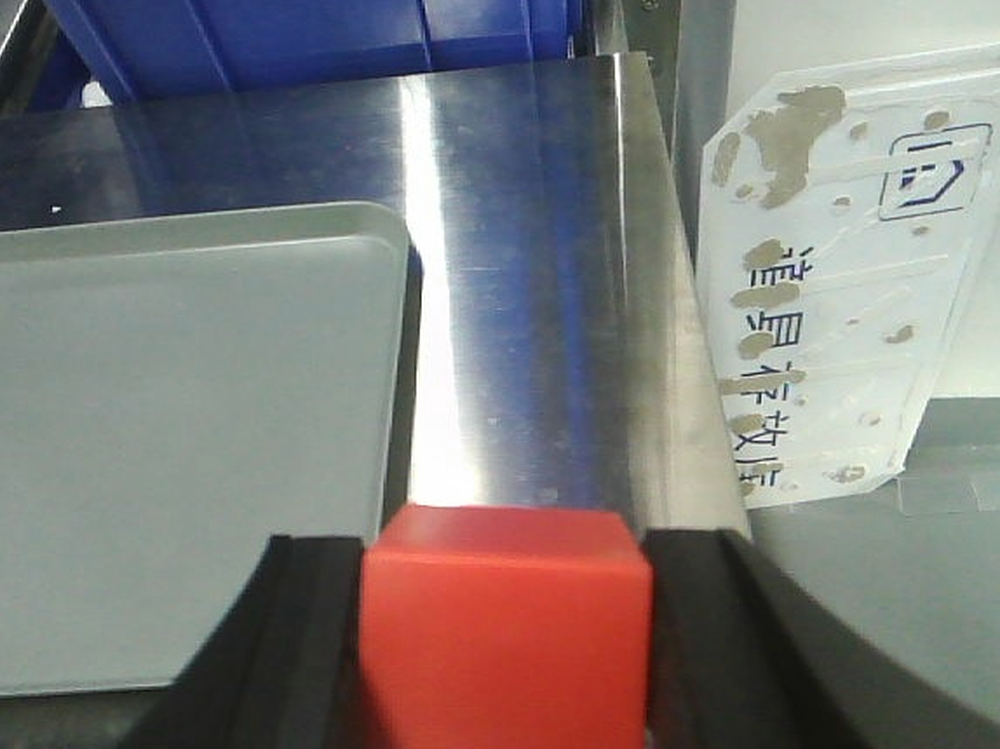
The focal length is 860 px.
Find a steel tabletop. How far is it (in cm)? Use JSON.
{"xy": [520, 283], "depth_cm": 41.2}
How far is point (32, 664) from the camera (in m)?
0.305
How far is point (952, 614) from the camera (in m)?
1.073
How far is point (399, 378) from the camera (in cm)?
37.9
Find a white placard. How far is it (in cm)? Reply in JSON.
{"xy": [851, 265], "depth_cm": 91.1}
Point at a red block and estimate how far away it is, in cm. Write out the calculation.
Position in the image: (506, 668)
Edge pixels: (359, 654), (648, 654)
Span in pixels = 648 - 359 = 289 px
Physical span: about 3.2 cm
Distance from the camera = focal length * physical span / span in pixels = 860 * 3.2 / 289 = 9.5 cm
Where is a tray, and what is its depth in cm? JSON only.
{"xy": [155, 441], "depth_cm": 36.4}
